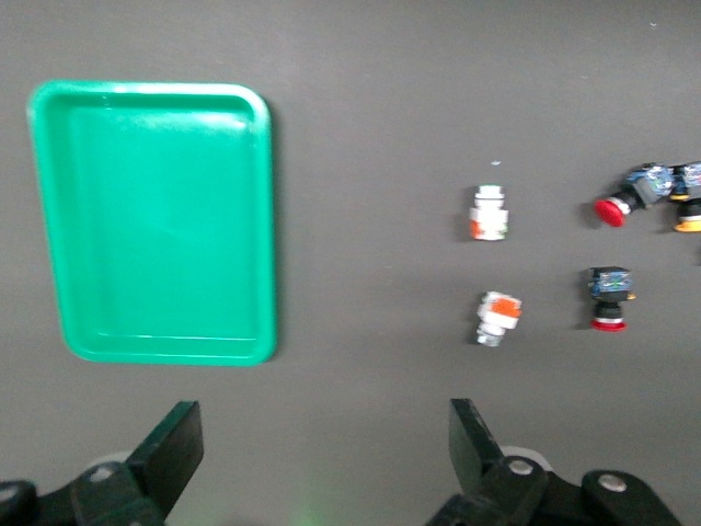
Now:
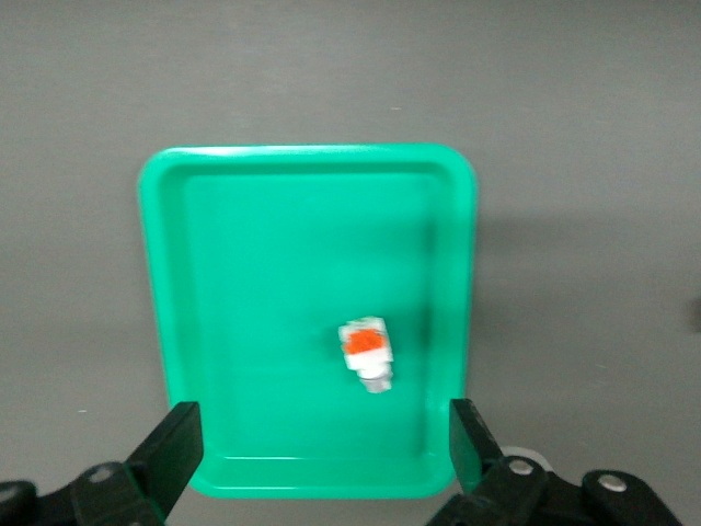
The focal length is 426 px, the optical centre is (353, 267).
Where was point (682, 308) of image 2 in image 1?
[443, 224]
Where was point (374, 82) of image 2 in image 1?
[203, 44]
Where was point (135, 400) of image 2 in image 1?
[33, 283]
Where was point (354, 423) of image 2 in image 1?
[200, 308]
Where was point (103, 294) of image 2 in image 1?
[10, 195]
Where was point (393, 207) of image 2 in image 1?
[220, 136]
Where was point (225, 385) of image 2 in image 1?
[101, 272]
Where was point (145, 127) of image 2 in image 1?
[41, 69]
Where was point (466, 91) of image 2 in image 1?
[268, 52]
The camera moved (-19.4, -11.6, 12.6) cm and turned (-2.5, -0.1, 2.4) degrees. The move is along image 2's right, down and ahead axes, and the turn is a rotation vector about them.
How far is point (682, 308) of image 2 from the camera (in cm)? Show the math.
In image 1: (443, 224)
Lens distortion: small
Corrected for the turn = (443, 224) rotated by (2.5, 0.1, -2.4) degrees = (442, 201)
Disparity in x = 442 - 682 = -240 px
Pixels from centre = 442 - 353 = 89 px
Depth = (focal length * move right - pixels from centre * move ahead) / disparity = (426 * (-19.4) - 89 * 12.6) / (-240) = (-8264.4 - 1121.4) / (-240) = -9385.8 / (-240) = 39.1 cm
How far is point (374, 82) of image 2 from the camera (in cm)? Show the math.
In image 1: (203, 44)
Lens distortion: small
Corrected for the turn = (203, 44) rotated by (2.5, 0.1, -2.4) degrees = (190, 27)
Disparity in x = 190 - 374 = -184 px
Pixels from centre = 190 - 353 = -163 px
Depth = (focal length * move right - pixels from centre * move ahead) / disparity = (426 * (-19.4) - (-163) * 12.6) / (-184) = (-8264.4 - (-2053.8)) / (-184) = -6210.6 / (-184) = 33.8 cm
